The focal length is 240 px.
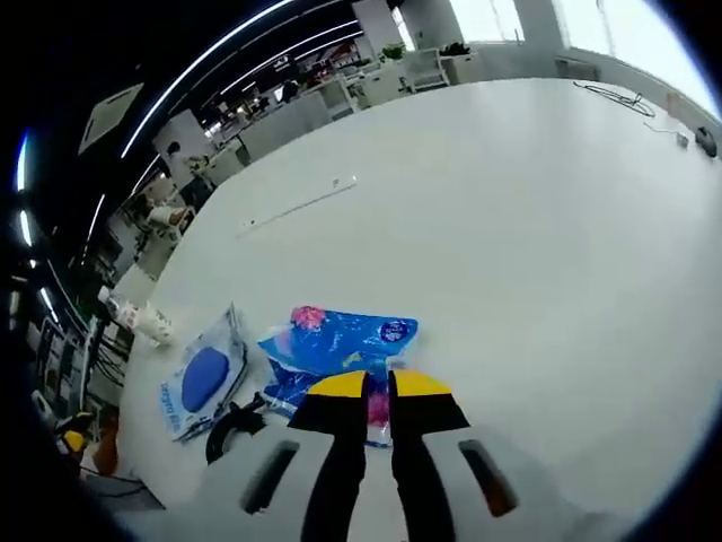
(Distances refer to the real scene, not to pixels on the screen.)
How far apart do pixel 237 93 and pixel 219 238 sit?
184.37 inches

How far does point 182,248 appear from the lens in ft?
2.00

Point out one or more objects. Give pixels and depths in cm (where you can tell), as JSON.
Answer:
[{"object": "wipes pack", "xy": [203, 378], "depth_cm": 21.7}, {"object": "dark cord", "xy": [615, 95]}, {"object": "blue packet", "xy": [339, 339], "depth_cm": 20.1}, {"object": "strip", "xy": [296, 208], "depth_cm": 41.3}]

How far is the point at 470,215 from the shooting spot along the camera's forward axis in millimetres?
252

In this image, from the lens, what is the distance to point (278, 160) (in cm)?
71.6

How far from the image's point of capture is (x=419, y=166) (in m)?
0.36

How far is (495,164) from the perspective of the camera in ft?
0.97

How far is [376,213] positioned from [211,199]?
917 millimetres

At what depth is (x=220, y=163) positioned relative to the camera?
2.91 meters

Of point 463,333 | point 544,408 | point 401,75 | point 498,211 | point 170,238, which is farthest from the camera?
point 401,75

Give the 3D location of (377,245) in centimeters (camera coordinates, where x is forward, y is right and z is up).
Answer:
(27.3, 0.5, 2.2)

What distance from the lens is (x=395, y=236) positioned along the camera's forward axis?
10.72 inches

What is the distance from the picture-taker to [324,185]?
430 millimetres

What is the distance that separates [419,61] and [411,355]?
3232mm

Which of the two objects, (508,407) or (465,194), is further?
(465,194)

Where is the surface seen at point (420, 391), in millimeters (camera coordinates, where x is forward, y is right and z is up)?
(84, 19, -50)

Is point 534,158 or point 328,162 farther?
point 328,162

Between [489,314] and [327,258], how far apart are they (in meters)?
0.20
